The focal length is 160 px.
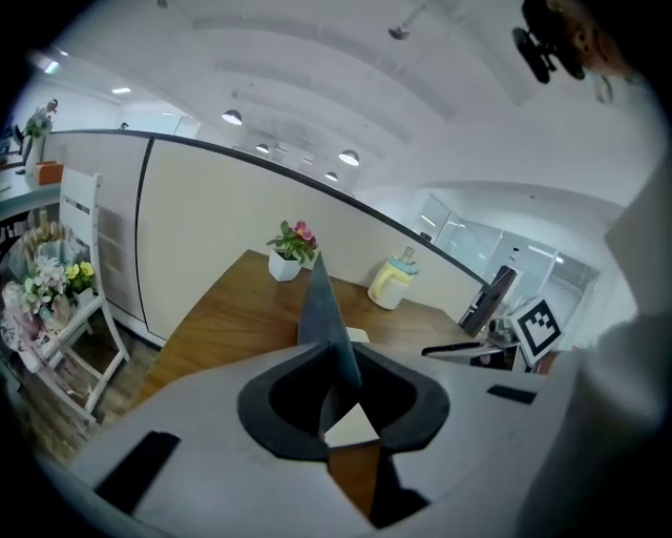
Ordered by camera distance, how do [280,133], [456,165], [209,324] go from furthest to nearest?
[280,133] → [456,165] → [209,324]

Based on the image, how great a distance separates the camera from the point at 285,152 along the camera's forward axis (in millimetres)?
4765

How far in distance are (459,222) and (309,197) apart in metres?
4.673

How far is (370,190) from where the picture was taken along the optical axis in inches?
173.13

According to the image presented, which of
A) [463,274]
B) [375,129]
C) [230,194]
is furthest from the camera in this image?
[375,129]

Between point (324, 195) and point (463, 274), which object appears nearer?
point (324, 195)

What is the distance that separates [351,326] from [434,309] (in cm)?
60.4

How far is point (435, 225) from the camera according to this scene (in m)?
3.566

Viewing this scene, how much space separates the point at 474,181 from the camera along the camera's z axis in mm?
1609

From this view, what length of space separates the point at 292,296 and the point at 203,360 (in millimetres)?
228

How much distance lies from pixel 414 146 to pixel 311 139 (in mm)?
2991

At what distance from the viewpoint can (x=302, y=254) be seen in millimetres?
394

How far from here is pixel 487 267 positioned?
2.755 meters

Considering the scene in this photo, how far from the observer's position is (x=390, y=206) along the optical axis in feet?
12.157

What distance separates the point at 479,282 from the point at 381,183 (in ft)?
12.654

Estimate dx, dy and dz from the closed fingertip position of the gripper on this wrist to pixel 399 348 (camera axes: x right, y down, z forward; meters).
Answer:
(0.135, 0.145, 0.235)

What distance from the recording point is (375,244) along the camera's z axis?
560mm

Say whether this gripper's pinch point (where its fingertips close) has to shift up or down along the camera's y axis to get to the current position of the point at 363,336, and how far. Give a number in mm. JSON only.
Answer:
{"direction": "down", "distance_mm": 95}

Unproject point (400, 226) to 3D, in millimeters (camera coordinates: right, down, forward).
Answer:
(239, -158, 596)

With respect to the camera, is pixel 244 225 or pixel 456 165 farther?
pixel 456 165

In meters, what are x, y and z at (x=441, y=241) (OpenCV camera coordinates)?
(2.642, -0.654, 3.711)

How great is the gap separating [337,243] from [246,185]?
34.1 cm

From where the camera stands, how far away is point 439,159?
225.2cm

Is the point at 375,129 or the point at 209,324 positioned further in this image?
the point at 375,129

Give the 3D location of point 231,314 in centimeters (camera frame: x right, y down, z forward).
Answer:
(-18.3, 8.2, 23.1)

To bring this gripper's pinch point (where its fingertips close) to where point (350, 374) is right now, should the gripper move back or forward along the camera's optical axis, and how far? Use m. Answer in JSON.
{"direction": "back", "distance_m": 0.018}

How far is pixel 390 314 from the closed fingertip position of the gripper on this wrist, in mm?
423
